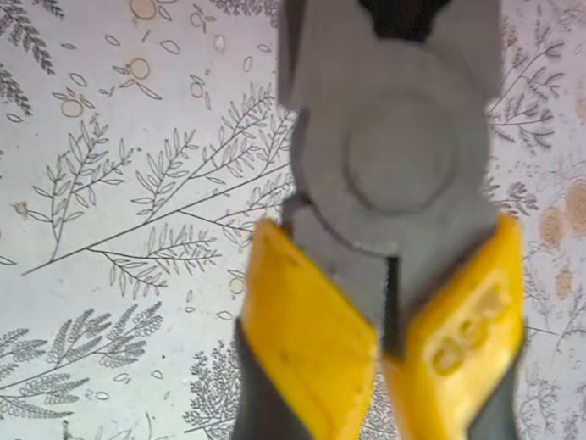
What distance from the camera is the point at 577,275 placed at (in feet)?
1.31

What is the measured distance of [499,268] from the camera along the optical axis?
0.07 m

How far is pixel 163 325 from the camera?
226 mm

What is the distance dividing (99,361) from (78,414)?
0.02 metres

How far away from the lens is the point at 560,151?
0.39 m

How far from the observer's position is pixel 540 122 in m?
0.38

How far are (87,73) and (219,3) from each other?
2.61 inches

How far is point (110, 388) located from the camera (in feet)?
0.69

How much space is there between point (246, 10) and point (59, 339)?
152mm

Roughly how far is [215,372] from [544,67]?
28.6 cm

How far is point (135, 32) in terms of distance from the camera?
22.7 centimetres

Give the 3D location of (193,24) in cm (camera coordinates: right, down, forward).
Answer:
(-4.2, -7.4, 24.1)

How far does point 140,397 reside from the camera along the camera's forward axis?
0.22 m

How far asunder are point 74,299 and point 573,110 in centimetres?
34.6

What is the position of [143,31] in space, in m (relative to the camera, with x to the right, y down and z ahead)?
(-0.060, -0.068, 0.228)

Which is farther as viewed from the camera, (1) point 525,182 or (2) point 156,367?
(1) point 525,182

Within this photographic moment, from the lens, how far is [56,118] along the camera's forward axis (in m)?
0.21

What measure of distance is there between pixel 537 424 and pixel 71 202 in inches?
12.53

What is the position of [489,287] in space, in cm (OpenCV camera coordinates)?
(2.2, 0.8, 6.6)
